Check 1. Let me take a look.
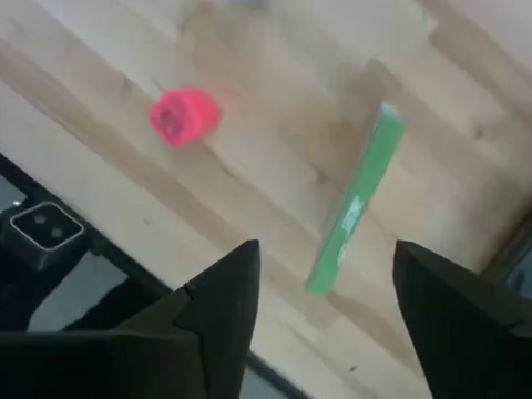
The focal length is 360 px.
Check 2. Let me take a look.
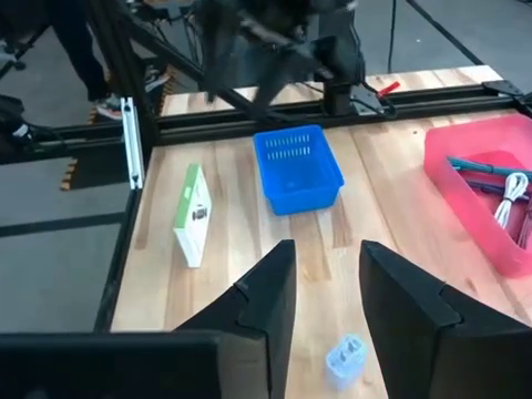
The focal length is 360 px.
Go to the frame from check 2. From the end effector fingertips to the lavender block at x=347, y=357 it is 286 mm.
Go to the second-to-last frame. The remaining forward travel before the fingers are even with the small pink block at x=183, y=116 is 159 mm.
